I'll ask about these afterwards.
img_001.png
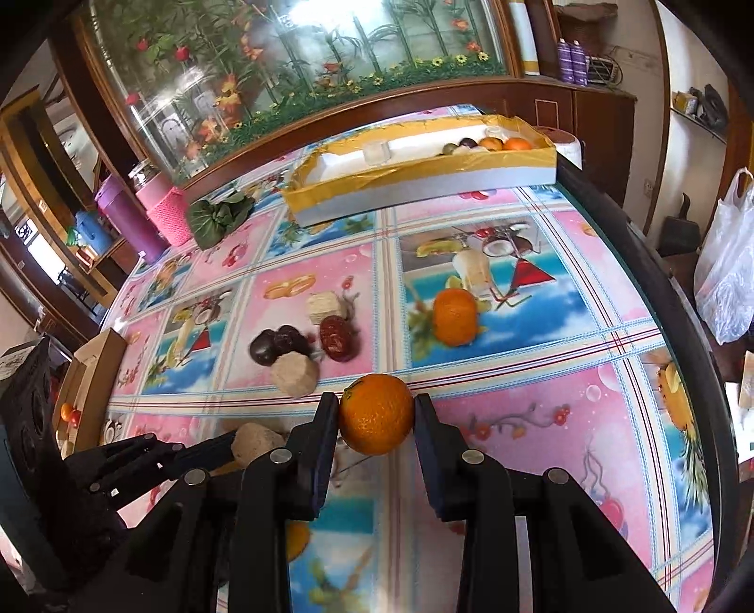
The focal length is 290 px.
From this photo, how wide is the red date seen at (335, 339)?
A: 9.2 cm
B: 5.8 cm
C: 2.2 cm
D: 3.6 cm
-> C
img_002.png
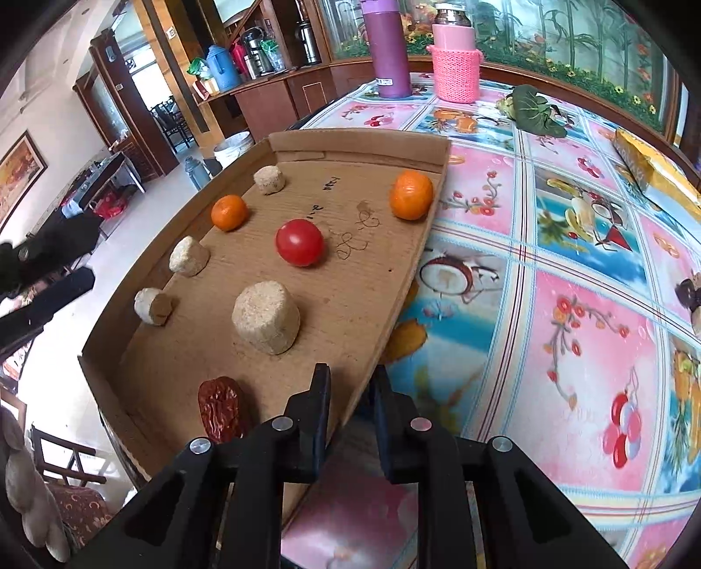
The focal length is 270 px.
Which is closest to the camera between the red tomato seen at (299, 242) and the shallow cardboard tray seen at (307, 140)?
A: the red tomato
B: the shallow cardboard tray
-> A
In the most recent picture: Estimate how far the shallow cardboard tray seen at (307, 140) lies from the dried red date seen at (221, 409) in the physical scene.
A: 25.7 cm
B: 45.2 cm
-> A
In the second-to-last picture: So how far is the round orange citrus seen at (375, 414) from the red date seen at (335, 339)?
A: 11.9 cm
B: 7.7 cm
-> B
